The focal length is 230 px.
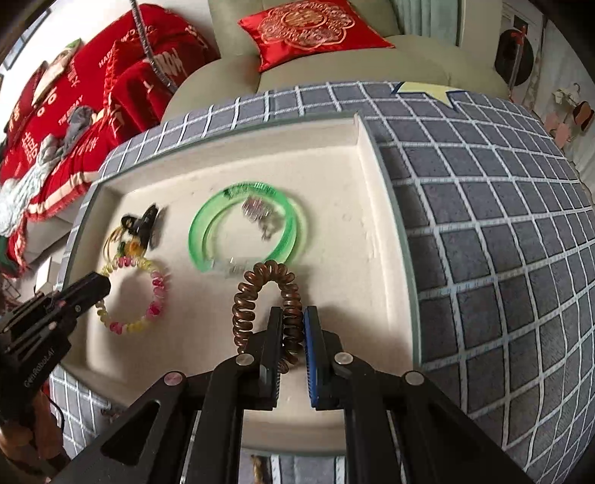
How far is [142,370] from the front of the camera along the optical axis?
0.127m

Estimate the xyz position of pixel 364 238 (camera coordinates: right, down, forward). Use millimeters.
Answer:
(43, -2, 146)

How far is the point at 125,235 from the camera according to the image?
0.614 feet

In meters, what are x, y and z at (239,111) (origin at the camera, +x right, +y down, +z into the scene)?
(-0.070, -0.162, 0.250)

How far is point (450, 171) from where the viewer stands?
16.1 centimetres

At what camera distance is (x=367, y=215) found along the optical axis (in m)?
0.153

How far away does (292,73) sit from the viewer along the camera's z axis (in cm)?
47.5

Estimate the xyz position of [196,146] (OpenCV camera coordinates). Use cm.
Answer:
(-8.8, -8.6, 18.0)

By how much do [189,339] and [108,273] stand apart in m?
0.106

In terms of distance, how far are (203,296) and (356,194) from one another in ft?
0.418

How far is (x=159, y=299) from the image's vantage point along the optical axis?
0.478ft

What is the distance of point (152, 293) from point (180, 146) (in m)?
0.131

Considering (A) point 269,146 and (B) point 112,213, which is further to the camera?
(B) point 112,213

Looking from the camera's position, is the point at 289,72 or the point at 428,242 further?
the point at 289,72

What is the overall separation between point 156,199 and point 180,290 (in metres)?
0.108

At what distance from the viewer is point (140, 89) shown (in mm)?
489

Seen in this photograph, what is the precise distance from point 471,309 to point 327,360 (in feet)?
0.357

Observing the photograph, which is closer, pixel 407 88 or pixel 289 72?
pixel 407 88

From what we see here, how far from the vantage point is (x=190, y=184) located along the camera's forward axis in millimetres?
196

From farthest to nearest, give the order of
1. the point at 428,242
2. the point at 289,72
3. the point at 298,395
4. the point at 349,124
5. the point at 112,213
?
the point at 289,72
the point at 112,213
the point at 349,124
the point at 428,242
the point at 298,395

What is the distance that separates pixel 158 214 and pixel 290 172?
126 mm

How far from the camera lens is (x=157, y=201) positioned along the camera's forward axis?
19.7 cm

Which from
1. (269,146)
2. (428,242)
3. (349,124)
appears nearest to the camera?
(428,242)
